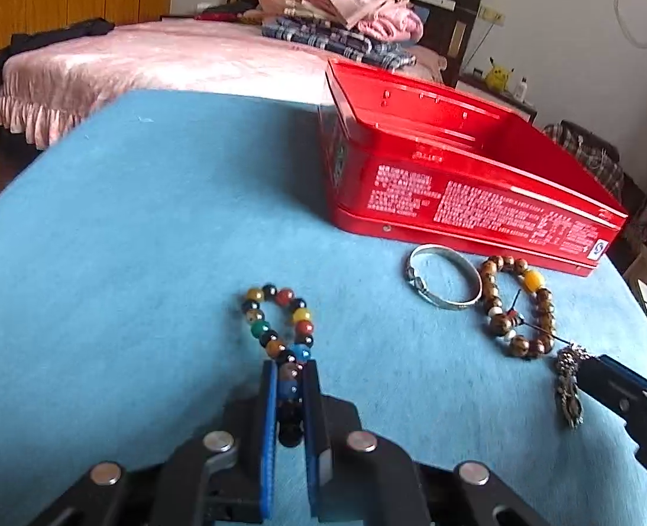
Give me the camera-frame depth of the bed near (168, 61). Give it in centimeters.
About 71.1 centimeters from the camera.
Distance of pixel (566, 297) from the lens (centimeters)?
23.1 centimeters or so.
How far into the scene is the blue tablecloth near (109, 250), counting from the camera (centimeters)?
Depth: 16.9 centimeters.
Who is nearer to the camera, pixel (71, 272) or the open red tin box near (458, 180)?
Pixel (71, 272) is closer.
